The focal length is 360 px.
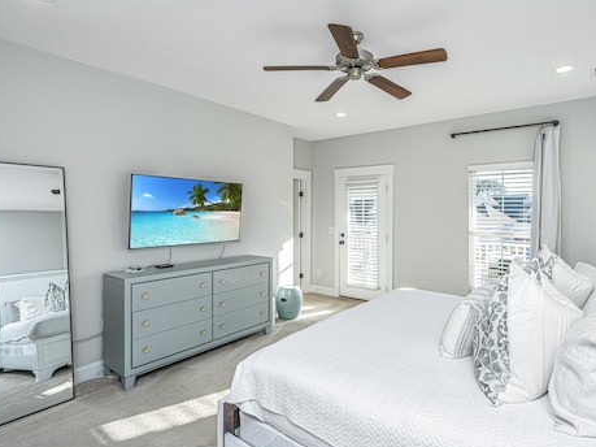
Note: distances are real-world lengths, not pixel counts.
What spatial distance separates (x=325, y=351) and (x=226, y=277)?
198 centimetres

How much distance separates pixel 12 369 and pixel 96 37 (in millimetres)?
2324

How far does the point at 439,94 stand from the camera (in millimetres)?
3434

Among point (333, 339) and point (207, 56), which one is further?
point (207, 56)

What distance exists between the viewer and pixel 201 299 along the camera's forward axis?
131 inches

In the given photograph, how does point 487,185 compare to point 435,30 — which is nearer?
point 435,30

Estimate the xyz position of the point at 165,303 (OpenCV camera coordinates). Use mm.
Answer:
(-1072, 666, 3072)

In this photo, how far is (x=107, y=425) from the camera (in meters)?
2.42

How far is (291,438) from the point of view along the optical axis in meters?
1.52

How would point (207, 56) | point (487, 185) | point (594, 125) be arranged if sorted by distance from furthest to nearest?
1. point (487, 185)
2. point (594, 125)
3. point (207, 56)

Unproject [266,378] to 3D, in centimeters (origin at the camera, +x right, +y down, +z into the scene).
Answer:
(-13, 70, 162)

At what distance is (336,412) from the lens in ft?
4.43

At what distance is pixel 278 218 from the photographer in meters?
4.69

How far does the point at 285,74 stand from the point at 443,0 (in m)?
1.45

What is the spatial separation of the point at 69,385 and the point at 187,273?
1.12 meters

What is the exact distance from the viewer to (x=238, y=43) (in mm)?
2606

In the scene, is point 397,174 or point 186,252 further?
point 397,174

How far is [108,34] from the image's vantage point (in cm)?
260

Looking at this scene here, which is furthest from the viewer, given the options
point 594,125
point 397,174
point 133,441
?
point 397,174

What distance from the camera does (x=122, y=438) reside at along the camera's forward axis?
7.45 ft

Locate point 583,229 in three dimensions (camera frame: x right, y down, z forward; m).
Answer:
(3.03, 0.06, 3.43)

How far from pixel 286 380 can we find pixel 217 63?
2.46m

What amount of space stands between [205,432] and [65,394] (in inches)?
47.5
